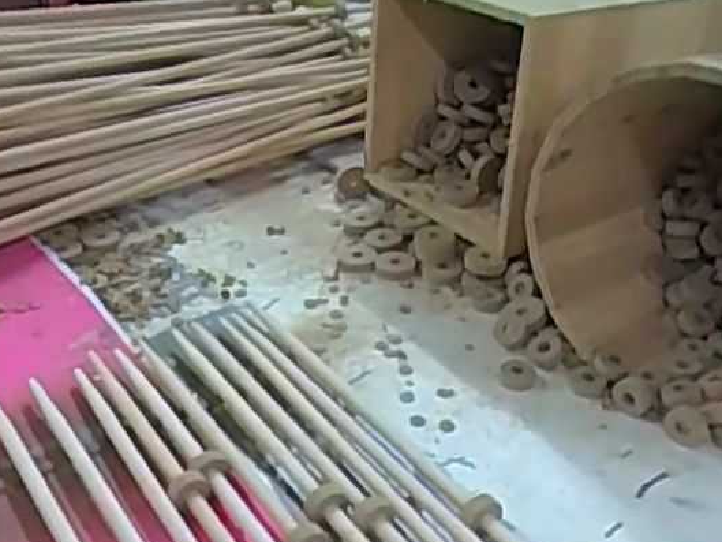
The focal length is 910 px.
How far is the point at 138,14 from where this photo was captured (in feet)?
3.263

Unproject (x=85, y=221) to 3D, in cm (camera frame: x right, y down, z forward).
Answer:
(-26.0, -4.6, 85.1)

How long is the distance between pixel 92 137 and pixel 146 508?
0.408 metres

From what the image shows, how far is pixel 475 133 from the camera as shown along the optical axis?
85.3 cm

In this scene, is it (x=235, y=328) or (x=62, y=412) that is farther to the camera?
(x=235, y=328)

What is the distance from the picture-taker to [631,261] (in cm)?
69.9

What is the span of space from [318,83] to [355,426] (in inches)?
19.26

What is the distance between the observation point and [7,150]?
0.789 m

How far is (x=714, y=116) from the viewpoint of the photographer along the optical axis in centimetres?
69.2

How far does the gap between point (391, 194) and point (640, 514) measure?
0.407 meters

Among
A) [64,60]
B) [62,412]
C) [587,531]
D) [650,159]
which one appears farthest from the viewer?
[64,60]

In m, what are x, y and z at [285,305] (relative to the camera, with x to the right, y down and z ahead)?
(-0.061, 0.028, 0.741)

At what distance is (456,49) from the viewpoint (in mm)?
798

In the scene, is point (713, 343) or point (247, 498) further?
point (713, 343)

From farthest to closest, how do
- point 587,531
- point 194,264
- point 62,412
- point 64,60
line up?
point 64,60, point 194,264, point 62,412, point 587,531

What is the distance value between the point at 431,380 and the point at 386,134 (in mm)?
290

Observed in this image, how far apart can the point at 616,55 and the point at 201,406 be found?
0.410 meters

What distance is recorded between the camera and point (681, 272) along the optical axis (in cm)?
70.3

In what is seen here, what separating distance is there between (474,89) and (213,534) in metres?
0.488

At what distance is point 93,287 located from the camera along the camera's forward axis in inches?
29.61

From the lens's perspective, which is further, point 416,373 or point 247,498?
point 416,373

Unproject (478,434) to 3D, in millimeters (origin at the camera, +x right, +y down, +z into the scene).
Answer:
(77, 108, 605)

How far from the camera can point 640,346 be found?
2.225 feet
